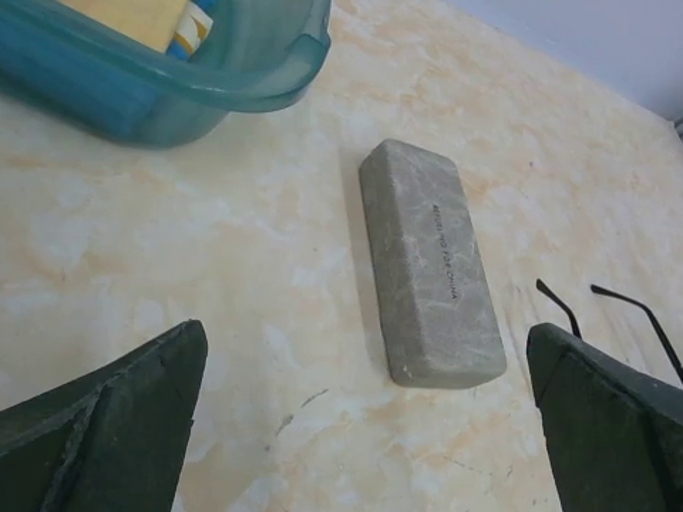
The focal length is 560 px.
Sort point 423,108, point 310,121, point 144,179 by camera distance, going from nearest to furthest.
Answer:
point 144,179
point 310,121
point 423,108

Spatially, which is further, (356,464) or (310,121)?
(310,121)

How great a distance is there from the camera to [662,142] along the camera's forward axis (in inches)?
30.90

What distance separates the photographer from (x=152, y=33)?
29.0 cm

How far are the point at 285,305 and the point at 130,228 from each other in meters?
0.088

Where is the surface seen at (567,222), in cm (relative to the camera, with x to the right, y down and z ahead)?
(21.3, -3.1, 51.6)

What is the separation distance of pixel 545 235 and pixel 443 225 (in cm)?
17.4

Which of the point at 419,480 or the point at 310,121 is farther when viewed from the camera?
the point at 310,121

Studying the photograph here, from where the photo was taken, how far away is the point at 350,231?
1.165 ft

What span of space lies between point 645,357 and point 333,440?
343 millimetres

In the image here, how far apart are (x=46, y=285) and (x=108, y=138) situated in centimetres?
8.8

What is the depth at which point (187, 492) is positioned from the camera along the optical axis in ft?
0.764

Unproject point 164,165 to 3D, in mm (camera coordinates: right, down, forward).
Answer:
(-95, -48, 302)

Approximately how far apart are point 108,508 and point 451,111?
0.454 m

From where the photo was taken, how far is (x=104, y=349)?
242 millimetres

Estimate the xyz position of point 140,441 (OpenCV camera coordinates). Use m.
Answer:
(-0.039, 0.036, 0.109)

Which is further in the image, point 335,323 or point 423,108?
point 423,108

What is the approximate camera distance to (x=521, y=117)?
567mm

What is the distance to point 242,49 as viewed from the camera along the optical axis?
14.30 inches

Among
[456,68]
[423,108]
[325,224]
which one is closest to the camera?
[325,224]

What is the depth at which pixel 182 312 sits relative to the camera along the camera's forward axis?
0.269 meters

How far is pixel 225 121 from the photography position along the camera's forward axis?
1.118 feet

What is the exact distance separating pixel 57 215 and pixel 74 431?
0.654 ft
